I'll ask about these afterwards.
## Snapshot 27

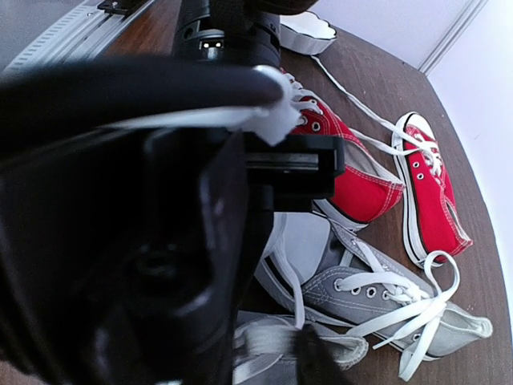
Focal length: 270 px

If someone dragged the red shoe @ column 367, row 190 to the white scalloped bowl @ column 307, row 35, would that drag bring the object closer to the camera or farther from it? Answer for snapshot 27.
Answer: farther
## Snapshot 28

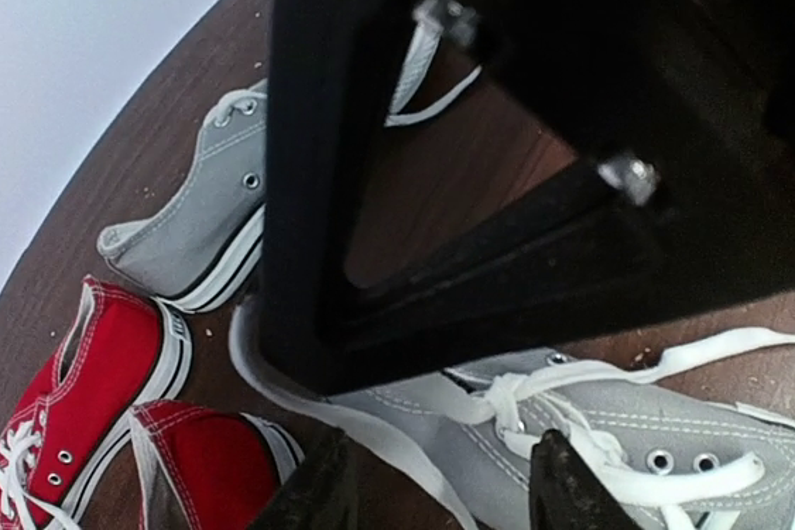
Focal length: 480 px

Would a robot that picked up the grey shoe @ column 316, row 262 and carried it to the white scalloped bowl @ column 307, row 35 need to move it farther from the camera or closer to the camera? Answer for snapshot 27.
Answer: farther
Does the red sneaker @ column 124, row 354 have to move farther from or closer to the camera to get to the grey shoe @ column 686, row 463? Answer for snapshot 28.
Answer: closer
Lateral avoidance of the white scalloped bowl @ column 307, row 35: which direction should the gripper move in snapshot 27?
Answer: left
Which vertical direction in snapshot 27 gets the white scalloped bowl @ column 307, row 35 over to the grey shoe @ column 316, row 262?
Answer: down
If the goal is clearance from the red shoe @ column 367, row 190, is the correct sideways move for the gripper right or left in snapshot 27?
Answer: left
